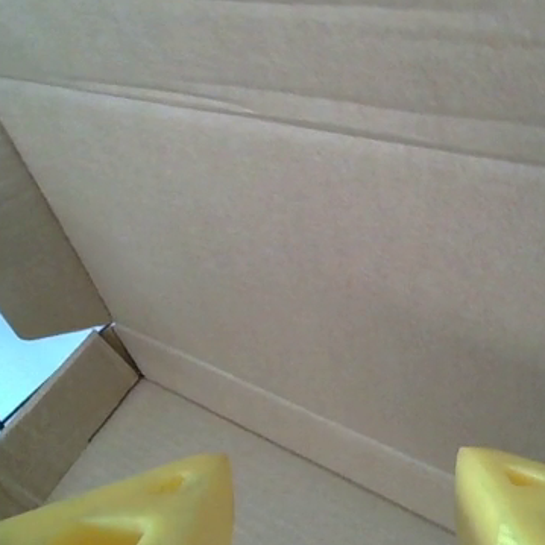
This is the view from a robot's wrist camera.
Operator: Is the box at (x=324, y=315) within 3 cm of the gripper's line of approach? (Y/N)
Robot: N
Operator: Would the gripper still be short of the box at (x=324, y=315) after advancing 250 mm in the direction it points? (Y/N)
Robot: N
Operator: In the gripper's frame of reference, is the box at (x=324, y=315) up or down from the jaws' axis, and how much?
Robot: down 4.1 cm
